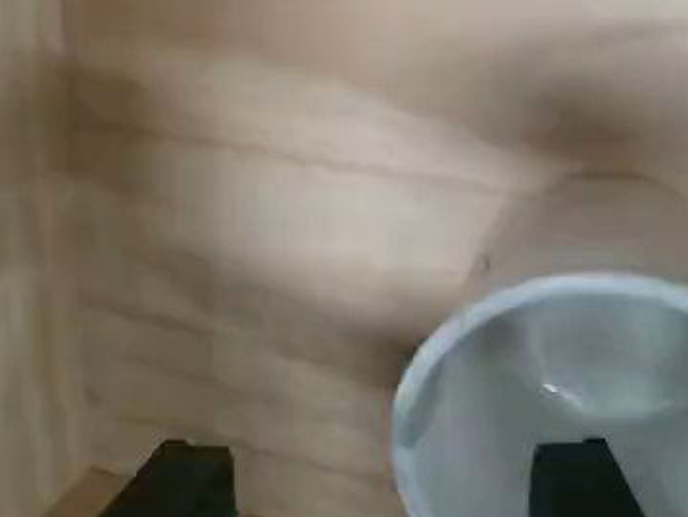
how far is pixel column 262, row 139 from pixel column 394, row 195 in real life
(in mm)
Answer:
Approximately 47 millimeters
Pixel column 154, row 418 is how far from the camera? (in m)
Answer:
Approximately 0.316 meters
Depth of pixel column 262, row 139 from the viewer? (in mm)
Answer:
Approximately 247 millimeters
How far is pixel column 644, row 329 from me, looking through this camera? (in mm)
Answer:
Approximately 209 millimeters
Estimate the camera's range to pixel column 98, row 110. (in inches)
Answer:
Approximately 10.4 inches
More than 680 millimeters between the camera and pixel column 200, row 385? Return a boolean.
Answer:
False
